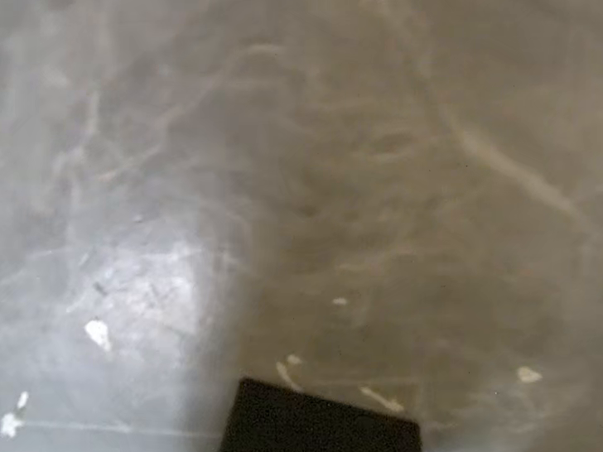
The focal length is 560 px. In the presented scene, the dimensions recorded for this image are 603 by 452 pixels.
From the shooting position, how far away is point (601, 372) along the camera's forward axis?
9.1cm

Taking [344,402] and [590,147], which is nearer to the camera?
[590,147]

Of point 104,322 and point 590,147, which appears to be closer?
point 590,147

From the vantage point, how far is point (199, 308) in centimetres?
9.5

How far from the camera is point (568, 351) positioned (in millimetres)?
90

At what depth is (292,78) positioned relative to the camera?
0.079 metres

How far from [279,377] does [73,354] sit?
3.7 centimetres

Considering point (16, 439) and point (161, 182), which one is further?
point (16, 439)

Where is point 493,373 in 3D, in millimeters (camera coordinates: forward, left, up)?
(93, -32, -23)

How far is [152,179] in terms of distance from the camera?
0.087 metres

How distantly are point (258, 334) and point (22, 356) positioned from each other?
44 millimetres

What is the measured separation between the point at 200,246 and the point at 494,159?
0.154ft

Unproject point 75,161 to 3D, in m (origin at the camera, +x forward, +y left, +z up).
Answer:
(0.088, 0.035, 0.009)

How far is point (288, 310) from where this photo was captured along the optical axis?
0.306 ft

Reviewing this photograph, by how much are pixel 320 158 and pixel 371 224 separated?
0.012 meters

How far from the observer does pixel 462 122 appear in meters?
0.078

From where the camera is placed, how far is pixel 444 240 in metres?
0.085

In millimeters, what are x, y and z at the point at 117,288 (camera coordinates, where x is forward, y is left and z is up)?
(96, 31, -10)

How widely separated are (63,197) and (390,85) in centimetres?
5.4

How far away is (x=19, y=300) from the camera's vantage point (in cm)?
9.9
